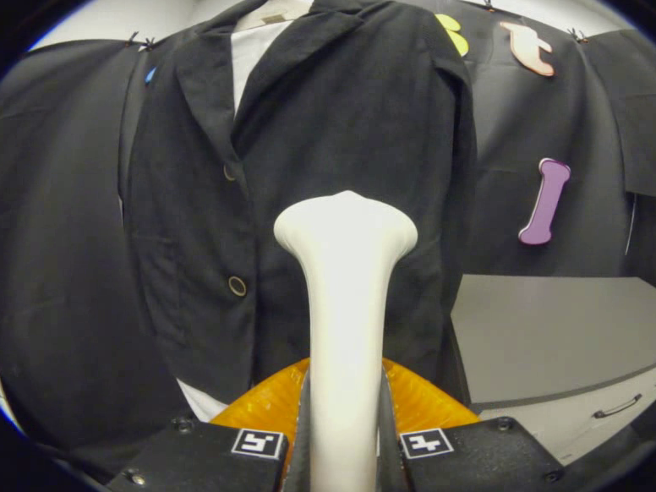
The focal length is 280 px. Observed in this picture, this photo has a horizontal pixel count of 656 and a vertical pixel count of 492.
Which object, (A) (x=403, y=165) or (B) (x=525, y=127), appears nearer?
(A) (x=403, y=165)

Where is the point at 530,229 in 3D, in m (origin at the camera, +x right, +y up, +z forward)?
(0.594, 0.065, 0.661)

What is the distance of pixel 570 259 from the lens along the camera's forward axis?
64.6 cm

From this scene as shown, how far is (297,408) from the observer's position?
88 mm

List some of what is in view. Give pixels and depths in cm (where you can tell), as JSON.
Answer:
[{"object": "white shirt", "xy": [253, 49]}, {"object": "white garment steamer", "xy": [347, 317]}, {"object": "grey cabinet", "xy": [561, 334], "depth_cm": 23.3}, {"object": "pale hanger", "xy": [275, 6]}, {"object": "black jacket", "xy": [316, 173], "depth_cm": 24.4}]

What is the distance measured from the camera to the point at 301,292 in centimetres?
25.9

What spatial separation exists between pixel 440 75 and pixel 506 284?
14.55 inches

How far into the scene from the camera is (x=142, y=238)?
0.292 m

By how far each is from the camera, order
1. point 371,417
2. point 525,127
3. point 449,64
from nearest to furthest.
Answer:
point 371,417
point 449,64
point 525,127

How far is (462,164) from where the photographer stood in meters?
0.235

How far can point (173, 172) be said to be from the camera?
26.6 cm

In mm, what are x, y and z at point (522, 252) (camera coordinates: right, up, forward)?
(583, -14, 687)

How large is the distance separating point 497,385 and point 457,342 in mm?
77

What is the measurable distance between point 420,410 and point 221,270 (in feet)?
0.787

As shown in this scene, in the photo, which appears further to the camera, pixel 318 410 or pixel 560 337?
pixel 560 337

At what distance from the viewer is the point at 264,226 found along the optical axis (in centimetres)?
25.7

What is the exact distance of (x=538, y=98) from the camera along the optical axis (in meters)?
0.519

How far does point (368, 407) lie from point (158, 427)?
1.489m
